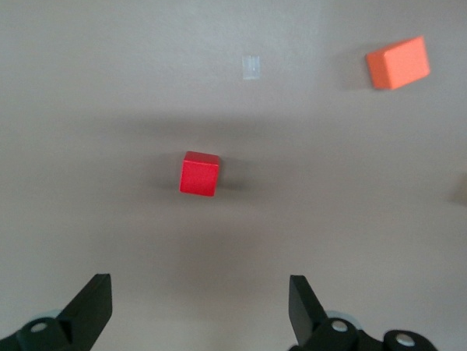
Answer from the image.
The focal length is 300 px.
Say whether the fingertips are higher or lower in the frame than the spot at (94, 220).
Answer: The fingertips are lower in the frame.
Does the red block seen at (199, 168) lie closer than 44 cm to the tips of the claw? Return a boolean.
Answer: True
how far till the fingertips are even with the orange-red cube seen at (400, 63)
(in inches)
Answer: Roughly 9.0 in ahead of the tips.
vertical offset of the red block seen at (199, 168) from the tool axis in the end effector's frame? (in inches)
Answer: You'd move 1.6 in up.
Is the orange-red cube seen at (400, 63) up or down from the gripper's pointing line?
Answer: Go up.
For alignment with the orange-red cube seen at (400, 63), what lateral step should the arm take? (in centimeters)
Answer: 23.7 cm to the right or so.
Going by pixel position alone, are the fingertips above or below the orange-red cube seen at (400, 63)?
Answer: In the frame, the fingertips are below the orange-red cube seen at (400, 63).
